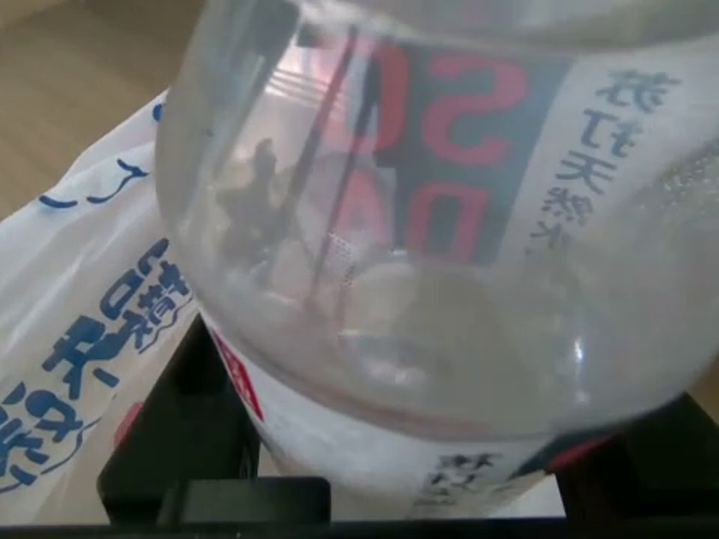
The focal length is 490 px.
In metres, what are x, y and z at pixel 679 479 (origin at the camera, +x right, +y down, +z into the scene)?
(0.043, 0.029, 0.067)

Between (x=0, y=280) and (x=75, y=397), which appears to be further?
(x=75, y=397)

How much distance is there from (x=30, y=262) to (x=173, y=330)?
0.232 ft

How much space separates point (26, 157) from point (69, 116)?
5.7cm

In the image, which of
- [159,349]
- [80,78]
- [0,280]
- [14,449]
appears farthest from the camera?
[80,78]

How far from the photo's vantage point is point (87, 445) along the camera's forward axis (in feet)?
0.598

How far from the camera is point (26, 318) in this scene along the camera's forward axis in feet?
0.432

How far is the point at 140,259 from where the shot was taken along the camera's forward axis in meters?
0.155

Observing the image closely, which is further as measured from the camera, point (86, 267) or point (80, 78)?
point (80, 78)

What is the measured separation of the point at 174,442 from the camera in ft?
0.231

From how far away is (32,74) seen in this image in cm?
44.7

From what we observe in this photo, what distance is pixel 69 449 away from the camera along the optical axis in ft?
0.577

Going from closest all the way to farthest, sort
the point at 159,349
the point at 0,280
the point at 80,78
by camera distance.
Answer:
1. the point at 0,280
2. the point at 159,349
3. the point at 80,78

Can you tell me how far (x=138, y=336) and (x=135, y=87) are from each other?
0.319 m

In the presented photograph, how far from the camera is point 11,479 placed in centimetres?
16.1

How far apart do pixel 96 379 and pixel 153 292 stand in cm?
3.7

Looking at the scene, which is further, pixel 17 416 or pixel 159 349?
pixel 159 349

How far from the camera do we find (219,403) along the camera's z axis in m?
0.078

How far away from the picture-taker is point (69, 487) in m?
0.181

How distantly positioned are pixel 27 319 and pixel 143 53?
41.7cm

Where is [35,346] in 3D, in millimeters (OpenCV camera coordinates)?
(-93, 22, 136)

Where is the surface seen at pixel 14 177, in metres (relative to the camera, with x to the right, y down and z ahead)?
(-0.247, -0.066, 0.338)

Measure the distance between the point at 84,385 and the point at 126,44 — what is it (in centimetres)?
43.5
